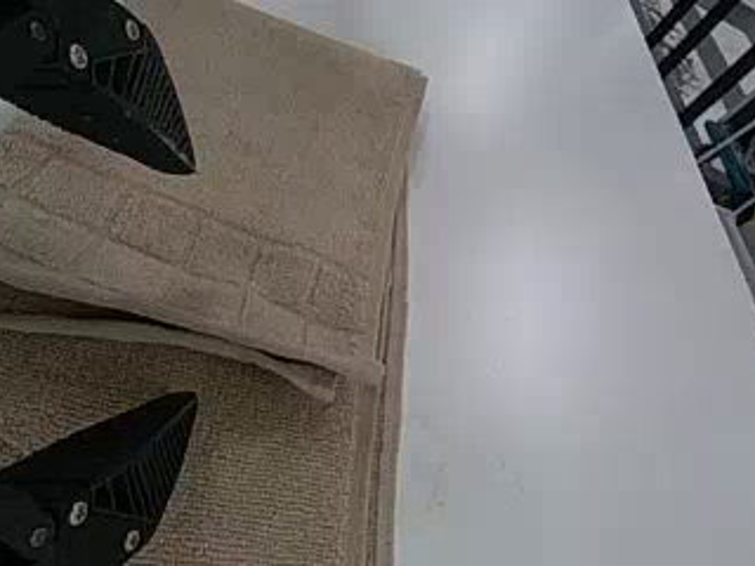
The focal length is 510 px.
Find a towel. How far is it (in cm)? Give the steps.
Location: (227, 260)
Edge pixels: (2, 138), (393, 225)
Apparent span = sqrt((393 - 2)**2 + (225 - 138)**2) = 401 px
True span ~ 18.2 cm
Distance from the camera = focal length * true span / apparent span = 510 * 18.2 / 401 = 23.1 cm
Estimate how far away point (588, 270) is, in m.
0.348
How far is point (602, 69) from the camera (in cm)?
53.3
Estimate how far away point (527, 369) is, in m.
0.281
